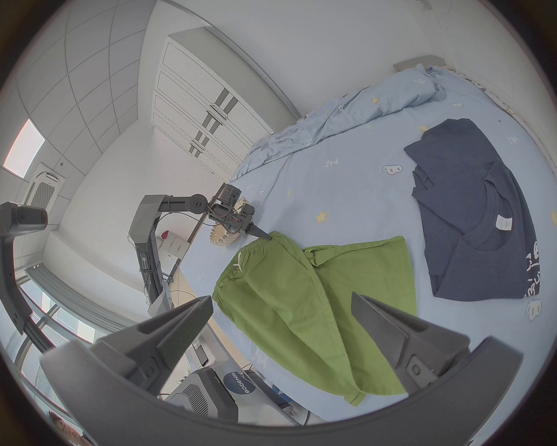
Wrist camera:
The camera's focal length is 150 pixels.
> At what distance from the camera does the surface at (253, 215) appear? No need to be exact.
688 mm
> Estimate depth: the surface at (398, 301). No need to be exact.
180 mm
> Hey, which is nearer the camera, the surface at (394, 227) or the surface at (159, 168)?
the surface at (394, 227)
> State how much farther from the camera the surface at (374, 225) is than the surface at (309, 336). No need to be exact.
61 mm
